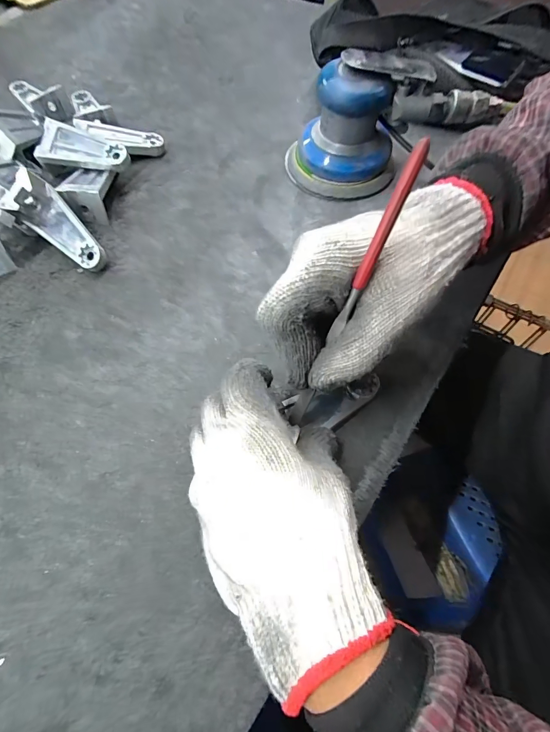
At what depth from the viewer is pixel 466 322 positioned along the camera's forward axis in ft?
1.055

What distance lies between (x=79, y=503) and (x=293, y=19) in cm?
74.4

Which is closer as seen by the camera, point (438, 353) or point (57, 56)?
point (438, 353)

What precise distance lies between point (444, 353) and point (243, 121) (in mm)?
387

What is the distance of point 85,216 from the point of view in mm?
384

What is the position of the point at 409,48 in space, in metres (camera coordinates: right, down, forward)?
(0.150, -0.345, 0.452)

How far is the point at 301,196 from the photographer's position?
410mm

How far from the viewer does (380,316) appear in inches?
8.01

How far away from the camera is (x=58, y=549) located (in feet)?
0.724

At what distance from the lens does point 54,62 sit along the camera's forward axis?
0.542 metres

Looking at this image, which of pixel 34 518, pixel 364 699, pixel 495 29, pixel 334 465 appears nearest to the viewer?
pixel 364 699

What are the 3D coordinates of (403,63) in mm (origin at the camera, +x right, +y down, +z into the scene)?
(116, -265, 363)

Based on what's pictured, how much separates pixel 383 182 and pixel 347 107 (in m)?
0.080

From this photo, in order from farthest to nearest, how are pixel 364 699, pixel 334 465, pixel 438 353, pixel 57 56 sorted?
pixel 57 56 > pixel 438 353 > pixel 334 465 > pixel 364 699

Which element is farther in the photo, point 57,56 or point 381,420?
point 57,56

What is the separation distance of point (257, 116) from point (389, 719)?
1.917 ft

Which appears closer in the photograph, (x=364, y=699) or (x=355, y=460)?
(x=364, y=699)

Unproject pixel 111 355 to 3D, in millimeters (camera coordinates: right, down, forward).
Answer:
(-140, -3, 302)

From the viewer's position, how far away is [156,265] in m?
0.358

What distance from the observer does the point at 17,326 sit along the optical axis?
31.8cm

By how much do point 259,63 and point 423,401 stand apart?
0.548 meters

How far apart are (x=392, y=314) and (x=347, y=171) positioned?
0.253m

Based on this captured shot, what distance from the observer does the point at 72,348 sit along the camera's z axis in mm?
306
